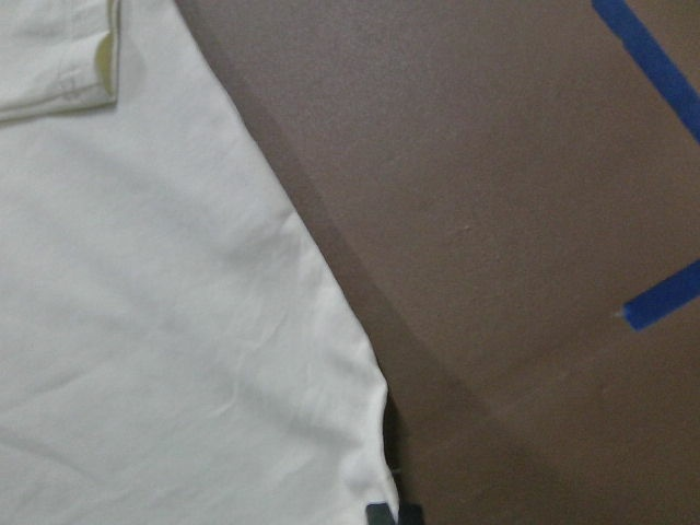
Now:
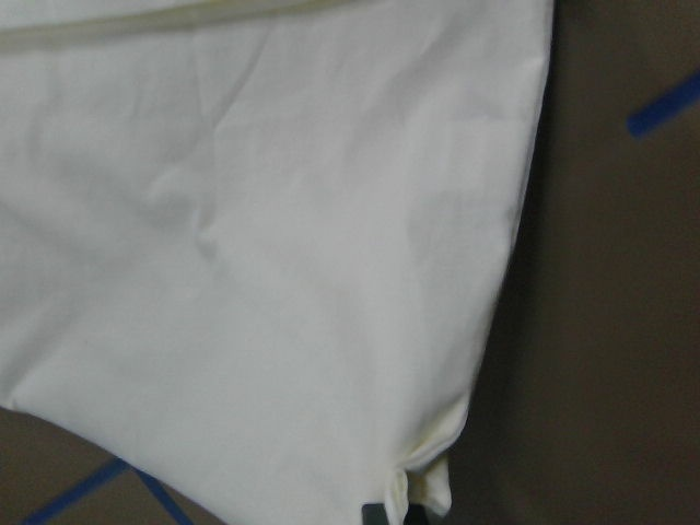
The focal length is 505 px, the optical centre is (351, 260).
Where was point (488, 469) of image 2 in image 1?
out of view
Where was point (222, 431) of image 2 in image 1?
out of view
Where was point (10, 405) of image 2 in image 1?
out of view
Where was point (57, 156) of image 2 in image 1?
out of view
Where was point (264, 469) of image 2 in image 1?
out of view
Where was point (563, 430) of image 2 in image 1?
out of view
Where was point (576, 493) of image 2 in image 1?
out of view
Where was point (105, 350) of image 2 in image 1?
out of view
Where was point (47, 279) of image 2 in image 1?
out of view
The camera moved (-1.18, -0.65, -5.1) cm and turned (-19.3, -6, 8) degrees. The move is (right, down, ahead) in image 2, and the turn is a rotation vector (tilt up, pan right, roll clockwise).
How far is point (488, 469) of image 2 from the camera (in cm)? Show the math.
Match in image 1: out of view, so can't triangulate
Estimated depth ≈ 25.9 cm
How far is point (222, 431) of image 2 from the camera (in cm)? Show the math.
Match in image 1: out of view, so can't triangulate
Estimated depth ≈ 26.5 cm
